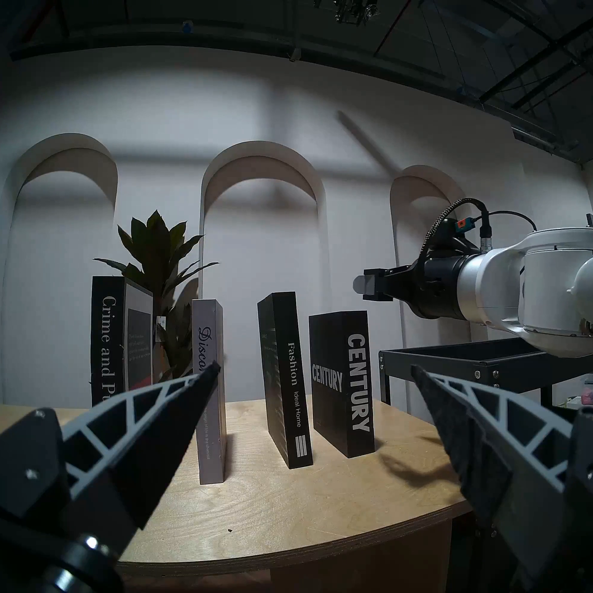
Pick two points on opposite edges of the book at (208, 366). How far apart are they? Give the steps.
Real size ~ 23.9 cm
Endpoints: (206, 299), (212, 483)
Apparent size = sqrt((212 - 206)**2 + (483 - 299)**2) = 184 px
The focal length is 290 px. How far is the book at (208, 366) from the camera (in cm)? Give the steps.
Depth = focal length * real size / apparent size = 290 * 23.9 / 184 = 37.7 cm
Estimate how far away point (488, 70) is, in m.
3.72
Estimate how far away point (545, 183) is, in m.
3.07
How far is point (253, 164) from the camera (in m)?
2.02
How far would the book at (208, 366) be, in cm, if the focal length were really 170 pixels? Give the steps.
Depth = focal length * real size / apparent size = 170 * 23.9 / 184 = 22.1 cm
